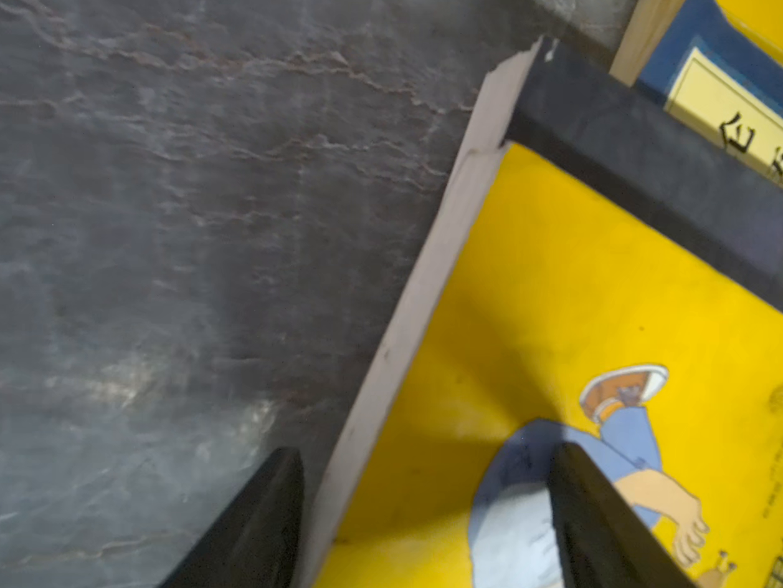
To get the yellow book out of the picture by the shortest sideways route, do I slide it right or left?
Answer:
right
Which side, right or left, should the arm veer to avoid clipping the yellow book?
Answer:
left
